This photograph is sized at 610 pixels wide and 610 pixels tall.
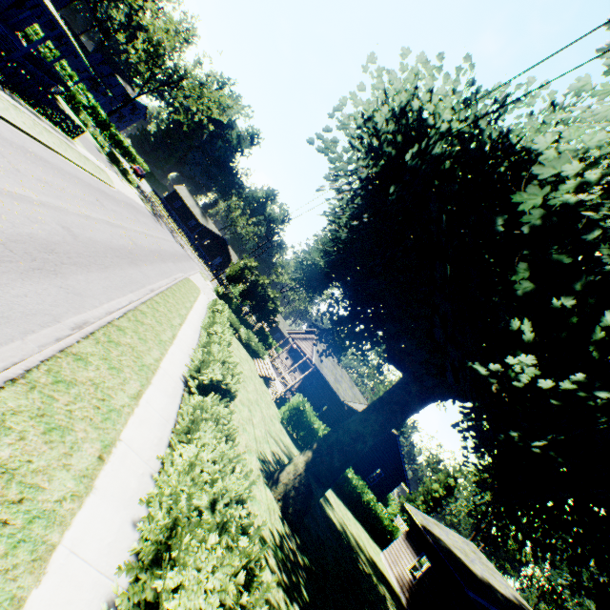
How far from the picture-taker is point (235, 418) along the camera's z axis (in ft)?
43.4

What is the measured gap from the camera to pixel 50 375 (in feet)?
17.5

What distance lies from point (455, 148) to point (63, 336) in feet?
34.5

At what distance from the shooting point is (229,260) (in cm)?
7338

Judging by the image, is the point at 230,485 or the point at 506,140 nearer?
the point at 230,485

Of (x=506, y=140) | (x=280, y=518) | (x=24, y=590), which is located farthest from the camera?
(x=280, y=518)

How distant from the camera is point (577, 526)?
9.13 metres

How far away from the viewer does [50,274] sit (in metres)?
7.78

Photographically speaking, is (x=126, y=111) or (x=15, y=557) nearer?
(x=15, y=557)

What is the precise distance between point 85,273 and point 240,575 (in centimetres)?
934

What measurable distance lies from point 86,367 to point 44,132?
1727cm

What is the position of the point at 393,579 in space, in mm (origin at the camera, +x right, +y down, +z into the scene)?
(5641, 17534, 19516)

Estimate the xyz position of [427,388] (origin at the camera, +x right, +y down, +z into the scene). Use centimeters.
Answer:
(484, 330, 1205)

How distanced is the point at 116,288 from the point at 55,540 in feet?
29.7

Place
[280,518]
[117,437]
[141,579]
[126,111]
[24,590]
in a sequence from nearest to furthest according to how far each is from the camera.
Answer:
[24,590], [141,579], [117,437], [280,518], [126,111]

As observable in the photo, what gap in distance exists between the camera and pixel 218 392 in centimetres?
1072

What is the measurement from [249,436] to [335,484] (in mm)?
13392

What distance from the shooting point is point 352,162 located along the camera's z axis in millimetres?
11844

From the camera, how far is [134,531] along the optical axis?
15.6ft

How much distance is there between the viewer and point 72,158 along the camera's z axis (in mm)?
18312

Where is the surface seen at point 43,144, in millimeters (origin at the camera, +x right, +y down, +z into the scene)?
(-12914, -7927, 15055)

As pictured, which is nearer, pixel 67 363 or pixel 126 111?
pixel 67 363

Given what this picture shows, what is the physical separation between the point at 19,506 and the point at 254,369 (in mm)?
24190
